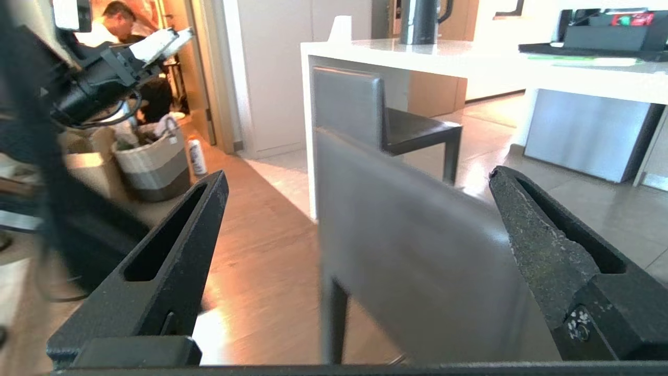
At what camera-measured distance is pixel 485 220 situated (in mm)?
250

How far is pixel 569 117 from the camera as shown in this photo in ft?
6.87

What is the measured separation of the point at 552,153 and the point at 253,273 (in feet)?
6.78

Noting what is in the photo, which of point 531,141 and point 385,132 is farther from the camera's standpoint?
point 531,141

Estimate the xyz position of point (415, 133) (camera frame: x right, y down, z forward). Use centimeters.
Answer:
(27.0, -19.3, 115.2)

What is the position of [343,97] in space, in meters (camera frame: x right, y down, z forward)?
(0.021, -0.286, 1.047)

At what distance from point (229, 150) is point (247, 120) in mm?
282

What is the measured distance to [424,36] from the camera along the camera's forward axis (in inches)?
47.92

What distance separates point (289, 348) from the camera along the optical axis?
3.426 feet

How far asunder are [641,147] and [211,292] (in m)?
2.40

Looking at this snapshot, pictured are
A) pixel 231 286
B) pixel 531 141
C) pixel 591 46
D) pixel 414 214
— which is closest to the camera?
pixel 414 214

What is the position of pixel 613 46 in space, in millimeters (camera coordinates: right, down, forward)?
(582, -300, 696)

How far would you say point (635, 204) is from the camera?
1771 millimetres

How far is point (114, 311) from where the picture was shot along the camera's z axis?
0.219 feet

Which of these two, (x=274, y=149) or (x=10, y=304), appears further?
(x=274, y=149)

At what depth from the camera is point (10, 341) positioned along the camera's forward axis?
43.79 inches

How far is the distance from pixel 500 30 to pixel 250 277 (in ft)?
14.73

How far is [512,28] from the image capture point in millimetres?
4190

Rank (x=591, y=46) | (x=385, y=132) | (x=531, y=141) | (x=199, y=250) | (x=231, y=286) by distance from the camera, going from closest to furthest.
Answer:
1. (x=199, y=250)
2. (x=591, y=46)
3. (x=385, y=132)
4. (x=231, y=286)
5. (x=531, y=141)

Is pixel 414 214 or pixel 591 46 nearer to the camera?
pixel 414 214

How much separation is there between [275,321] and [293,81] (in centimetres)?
186.5

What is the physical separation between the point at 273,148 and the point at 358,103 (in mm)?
1690

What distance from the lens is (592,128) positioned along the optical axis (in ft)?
6.58
